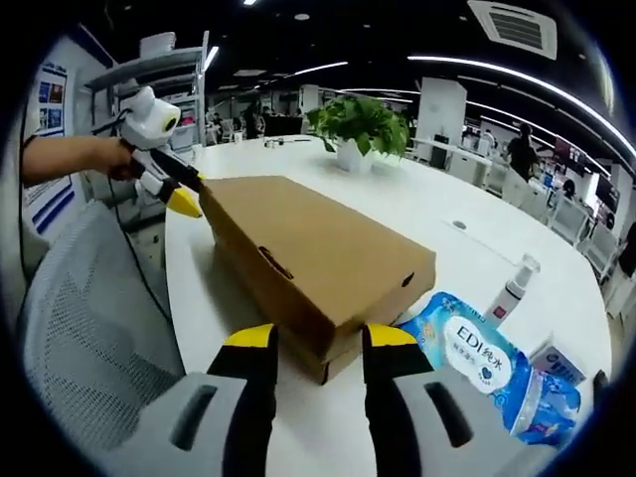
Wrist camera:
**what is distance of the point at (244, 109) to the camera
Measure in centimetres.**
The point at (244, 109) sits about 532.6 centimetres away.

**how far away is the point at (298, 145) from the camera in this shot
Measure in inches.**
48.3 inches, roughly.

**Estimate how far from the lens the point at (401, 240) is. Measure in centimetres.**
Estimated at 18.5 centimetres.

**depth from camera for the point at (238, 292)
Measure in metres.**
Around 0.256 metres.

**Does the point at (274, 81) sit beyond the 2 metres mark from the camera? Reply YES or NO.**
YES

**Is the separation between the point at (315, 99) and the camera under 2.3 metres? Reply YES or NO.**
NO

